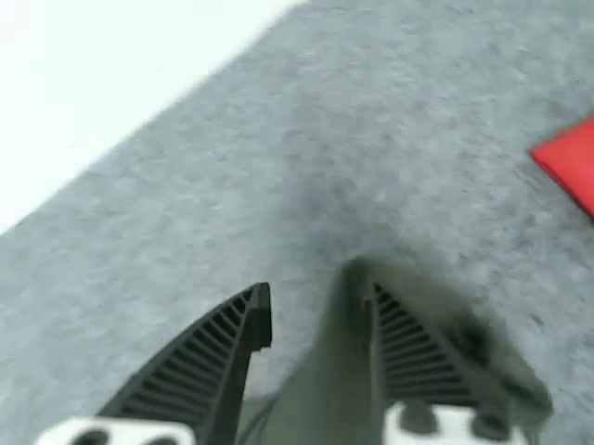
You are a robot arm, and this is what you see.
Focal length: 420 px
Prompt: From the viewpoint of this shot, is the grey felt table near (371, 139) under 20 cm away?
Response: No.

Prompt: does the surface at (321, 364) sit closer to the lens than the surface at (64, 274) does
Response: Yes.

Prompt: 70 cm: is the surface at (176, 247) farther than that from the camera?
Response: No.

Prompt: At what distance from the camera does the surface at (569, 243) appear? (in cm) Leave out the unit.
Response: 26.3

